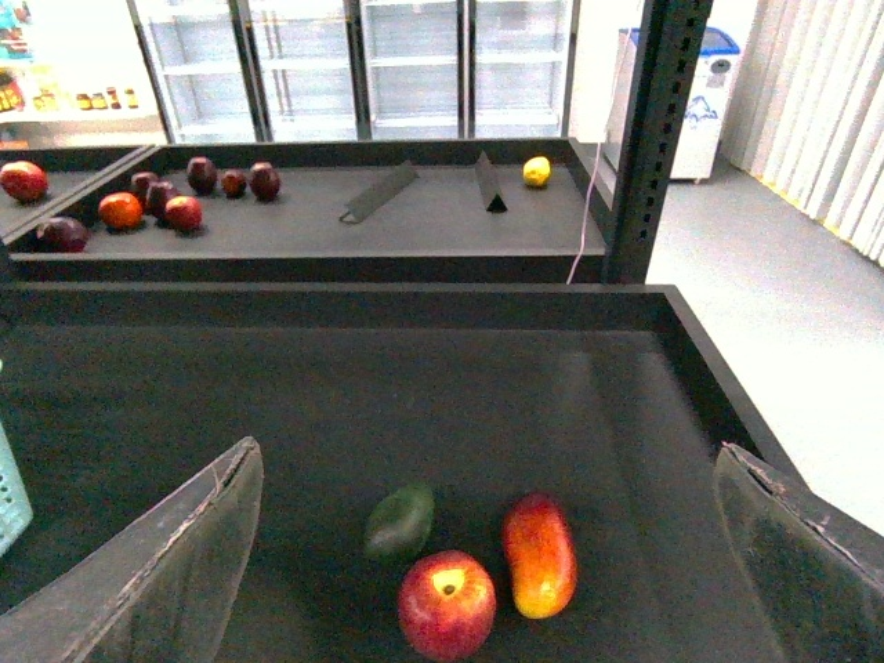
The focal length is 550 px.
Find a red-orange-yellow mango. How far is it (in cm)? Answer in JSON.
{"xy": [539, 553], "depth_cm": 48.5}
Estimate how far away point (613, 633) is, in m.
0.467
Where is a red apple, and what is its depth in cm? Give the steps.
Position in the image: (446, 604)
Edges: (398, 606), (496, 606)
Size in the image = 496 - 398 = 98 px
Actual size ~ 8.0 cm
Depth = focal length * actual size / size in the image = 550 * 8.0 / 98 = 44.9 cm
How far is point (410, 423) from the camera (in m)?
0.690
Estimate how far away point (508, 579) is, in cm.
50.5
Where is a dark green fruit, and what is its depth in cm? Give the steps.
Position in the image: (402, 521)
Edges: (399, 489), (399, 561)
Size in the image = 561 - 489 = 72 px
Actual size ~ 6.7 cm
Depth = focal length * actual size / size in the image = 550 * 6.7 / 72 = 51.2 cm
